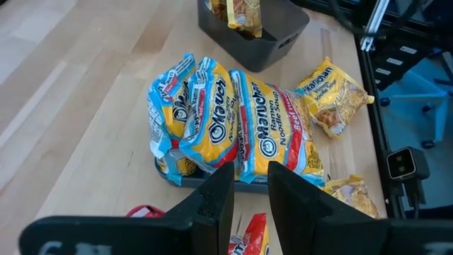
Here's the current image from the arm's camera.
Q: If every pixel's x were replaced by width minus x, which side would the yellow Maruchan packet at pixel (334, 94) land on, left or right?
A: left
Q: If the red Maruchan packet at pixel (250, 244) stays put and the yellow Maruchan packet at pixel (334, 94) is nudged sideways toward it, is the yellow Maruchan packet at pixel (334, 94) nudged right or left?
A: left
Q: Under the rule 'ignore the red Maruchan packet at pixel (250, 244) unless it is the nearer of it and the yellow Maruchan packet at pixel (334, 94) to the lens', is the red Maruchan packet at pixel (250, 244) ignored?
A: no
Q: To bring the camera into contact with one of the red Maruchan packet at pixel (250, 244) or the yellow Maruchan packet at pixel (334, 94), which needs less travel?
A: the red Maruchan packet
